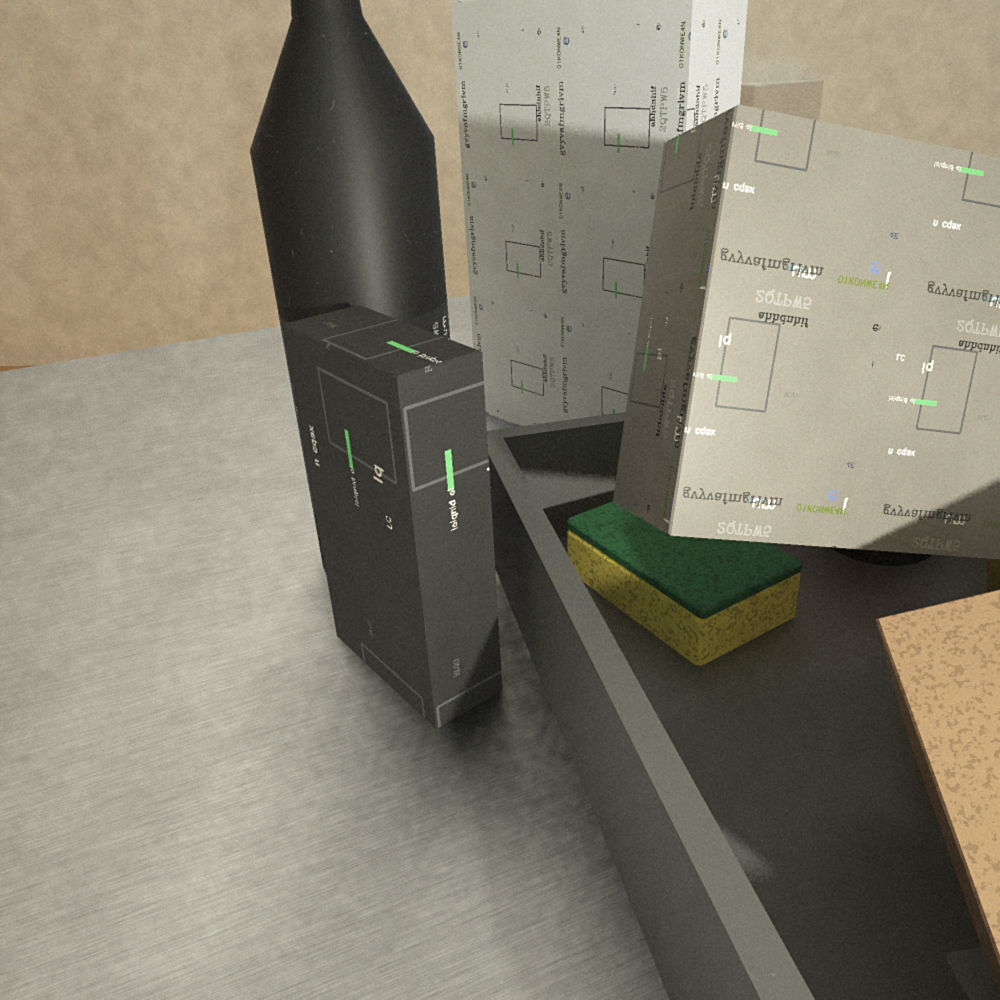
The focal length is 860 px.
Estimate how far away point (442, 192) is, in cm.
304.8
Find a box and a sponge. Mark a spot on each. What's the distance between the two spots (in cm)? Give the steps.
Box: pixel (402, 502), depth ≈ 34.0 cm
Sponge: pixel (684, 581), depth ≈ 41.9 cm
Gap across the image ≈ 13.4 cm
Depth gap = 41.9 - 34.0 = 7.9 cm
Distance = sqrt(gap across the image^2 + depth gap^2) = sqrt(13.4^2 + 7.9^2) = 15.6 cm
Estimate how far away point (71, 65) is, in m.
2.945
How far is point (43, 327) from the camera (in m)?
3.423
